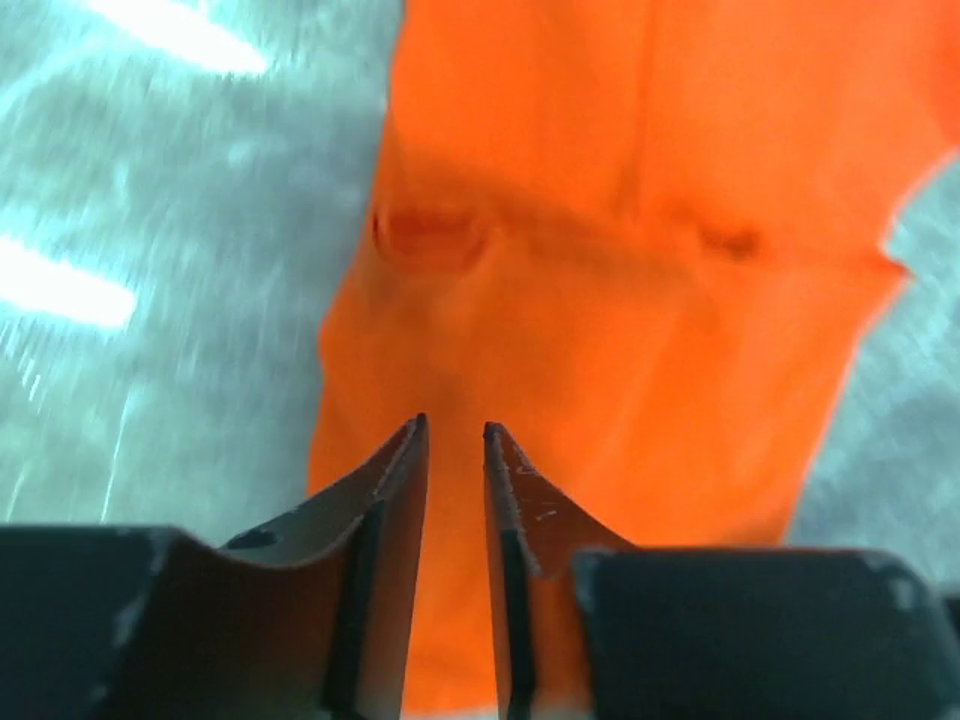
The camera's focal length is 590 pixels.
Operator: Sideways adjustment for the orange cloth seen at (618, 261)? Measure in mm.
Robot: right by 52 millimetres
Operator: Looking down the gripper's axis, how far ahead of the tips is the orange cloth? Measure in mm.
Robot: 71 millimetres
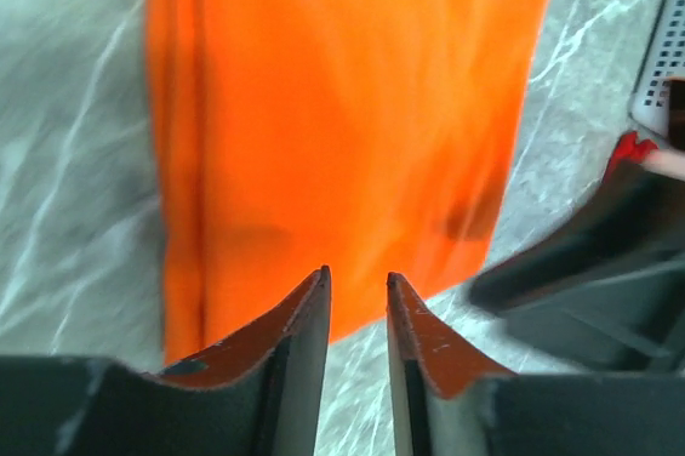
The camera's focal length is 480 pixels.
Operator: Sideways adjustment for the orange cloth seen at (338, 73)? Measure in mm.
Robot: left by 12 millimetres
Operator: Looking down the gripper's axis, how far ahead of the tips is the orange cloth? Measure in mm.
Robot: 98 millimetres
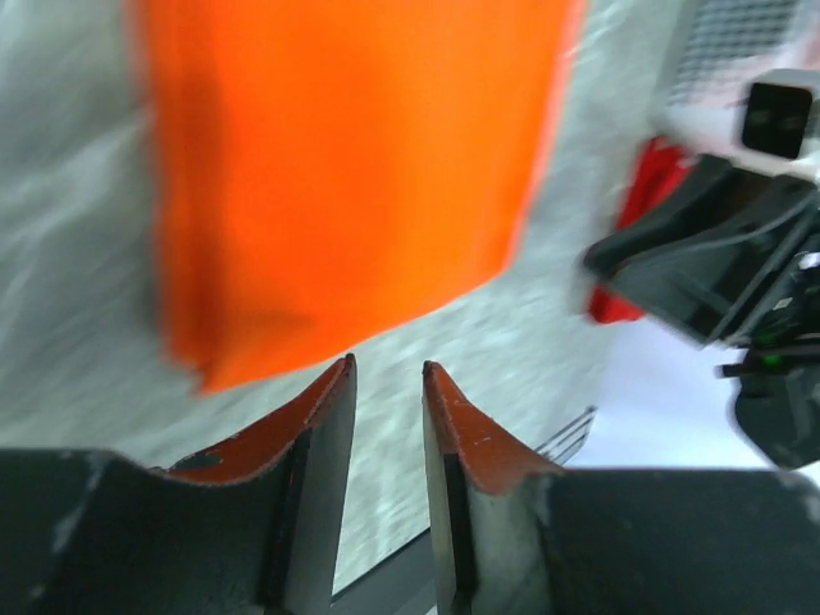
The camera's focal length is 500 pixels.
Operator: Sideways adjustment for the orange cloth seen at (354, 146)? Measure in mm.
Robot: left by 15 millimetres
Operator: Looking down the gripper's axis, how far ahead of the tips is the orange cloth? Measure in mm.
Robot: 81 millimetres
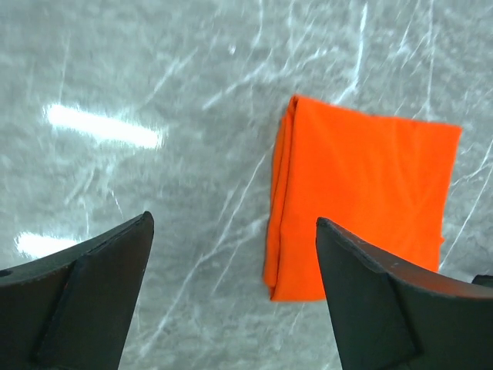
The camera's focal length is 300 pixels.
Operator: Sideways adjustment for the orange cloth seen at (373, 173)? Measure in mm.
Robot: right by 147 millimetres
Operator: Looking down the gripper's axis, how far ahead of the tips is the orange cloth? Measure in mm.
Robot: 144 millimetres
